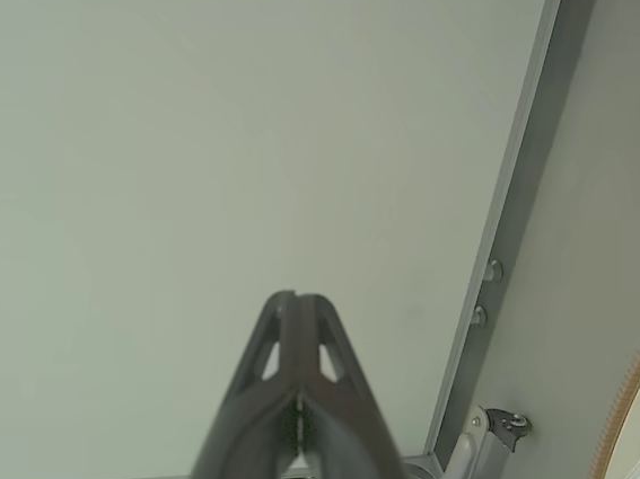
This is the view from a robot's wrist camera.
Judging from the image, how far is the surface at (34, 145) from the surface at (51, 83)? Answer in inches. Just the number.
3.1
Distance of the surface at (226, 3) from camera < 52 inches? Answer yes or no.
yes
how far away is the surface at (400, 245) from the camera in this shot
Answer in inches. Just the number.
33.5
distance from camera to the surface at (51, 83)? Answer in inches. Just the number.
25.7
